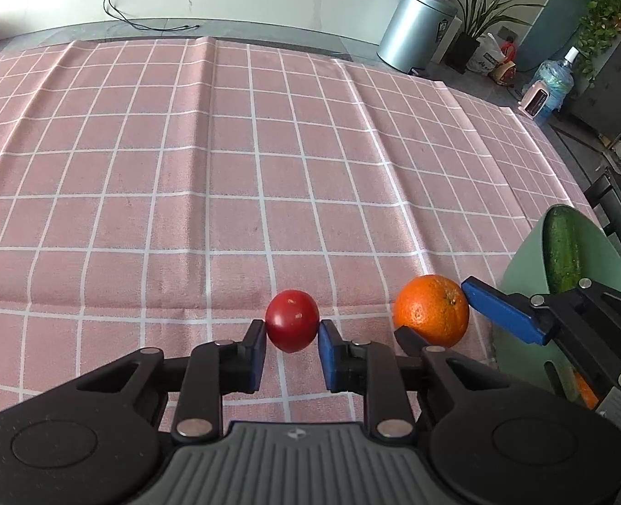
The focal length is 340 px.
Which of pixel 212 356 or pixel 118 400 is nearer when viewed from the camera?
pixel 118 400

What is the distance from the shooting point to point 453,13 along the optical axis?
3.603 feet

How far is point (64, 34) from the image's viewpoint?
0.911 m

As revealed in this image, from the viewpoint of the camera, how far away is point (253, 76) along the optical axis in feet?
1.046

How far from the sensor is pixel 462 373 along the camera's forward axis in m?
0.084

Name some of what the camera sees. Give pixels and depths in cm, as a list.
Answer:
- cucumber (561,250): 19.7 cm
- metal bin (418,34): 117.7 cm
- pink checked tablecloth (203,170): 23.5 cm
- small red tomato (292,325): 14.2 cm
- green bowl (522,271): 19.6 cm

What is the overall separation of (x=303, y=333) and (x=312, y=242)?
97 millimetres

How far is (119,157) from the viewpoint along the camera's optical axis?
0.728 feet

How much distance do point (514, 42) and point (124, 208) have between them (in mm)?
2570

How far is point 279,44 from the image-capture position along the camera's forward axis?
1182mm

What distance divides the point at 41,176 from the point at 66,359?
143 mm

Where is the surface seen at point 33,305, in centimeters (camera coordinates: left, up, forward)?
(16.3, -3.3, 15.1)

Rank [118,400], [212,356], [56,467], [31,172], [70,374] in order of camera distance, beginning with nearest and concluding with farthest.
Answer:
[56,467] → [118,400] → [212,356] → [70,374] → [31,172]

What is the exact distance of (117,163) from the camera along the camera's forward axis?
0.219m

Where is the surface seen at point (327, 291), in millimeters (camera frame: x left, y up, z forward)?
(-11, -25, 214)

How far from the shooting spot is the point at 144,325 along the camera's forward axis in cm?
17.0

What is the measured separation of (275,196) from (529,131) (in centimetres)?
51.9

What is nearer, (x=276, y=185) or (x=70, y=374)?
(x=70, y=374)
